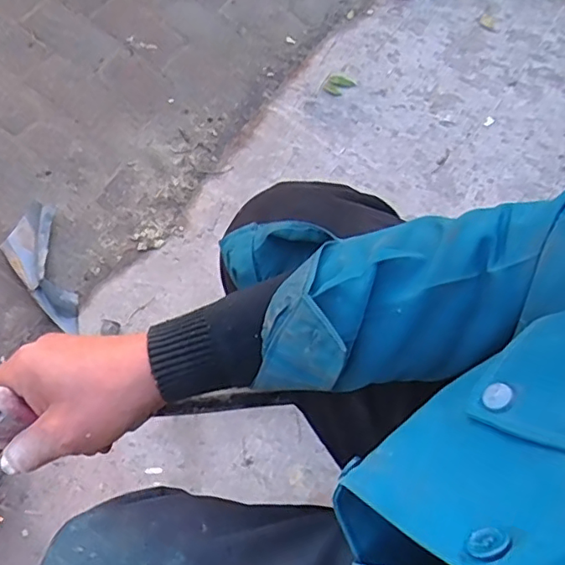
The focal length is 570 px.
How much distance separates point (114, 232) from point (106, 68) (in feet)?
1.166

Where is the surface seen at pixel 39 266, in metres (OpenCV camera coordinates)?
(-0.423, -0.029, 0.963)

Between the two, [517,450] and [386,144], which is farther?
[386,144]

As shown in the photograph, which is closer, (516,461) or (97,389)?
(516,461)

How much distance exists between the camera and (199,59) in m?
1.146

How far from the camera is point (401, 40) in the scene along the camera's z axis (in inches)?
45.62

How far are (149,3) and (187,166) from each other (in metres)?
0.387

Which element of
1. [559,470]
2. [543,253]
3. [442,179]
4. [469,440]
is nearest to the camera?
[559,470]

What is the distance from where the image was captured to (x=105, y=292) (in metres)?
0.985

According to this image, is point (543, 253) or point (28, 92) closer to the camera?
point (543, 253)

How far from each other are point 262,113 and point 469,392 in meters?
0.902

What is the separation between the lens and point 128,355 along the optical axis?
0.375 meters

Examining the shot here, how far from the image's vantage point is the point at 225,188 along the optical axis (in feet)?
3.483

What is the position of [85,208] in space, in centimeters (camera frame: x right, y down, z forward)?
(-36.4, -13.7, 102.6)

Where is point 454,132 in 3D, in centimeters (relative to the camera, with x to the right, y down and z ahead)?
(31.6, -27.7, 107.5)

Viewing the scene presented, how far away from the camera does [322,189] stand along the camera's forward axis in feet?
1.639

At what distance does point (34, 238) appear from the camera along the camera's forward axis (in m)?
0.986

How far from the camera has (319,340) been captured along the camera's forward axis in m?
0.354

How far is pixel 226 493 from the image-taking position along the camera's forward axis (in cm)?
84.4

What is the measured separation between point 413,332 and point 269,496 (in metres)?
0.552

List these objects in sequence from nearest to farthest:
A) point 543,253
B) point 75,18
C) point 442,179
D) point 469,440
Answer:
point 469,440
point 543,253
point 442,179
point 75,18

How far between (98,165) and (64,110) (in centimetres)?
13.9

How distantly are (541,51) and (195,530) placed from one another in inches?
42.03
